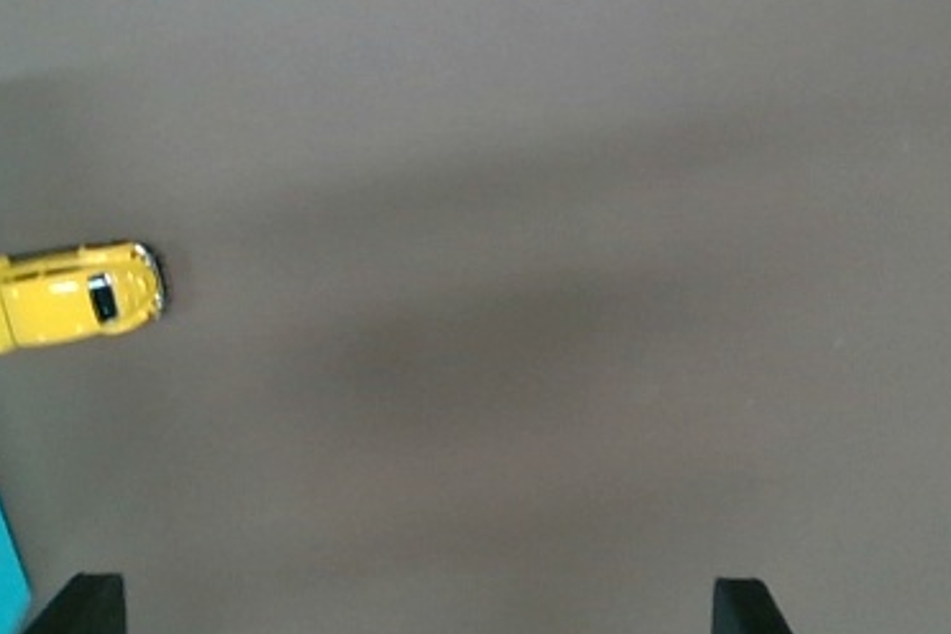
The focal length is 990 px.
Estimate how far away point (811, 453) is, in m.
0.561
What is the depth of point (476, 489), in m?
0.562
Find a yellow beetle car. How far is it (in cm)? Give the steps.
Location: (54, 297)
Edge pixels: (50, 252), (65, 341)
Size in pixels = √((65 − 50)² + (341 − 252)²) = 90 px
True size ≈ 4.5 cm
Depth = focal length × true size / size in pixels = 990 × 4.5 / 90 = 49.5 cm
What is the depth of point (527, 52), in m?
0.500
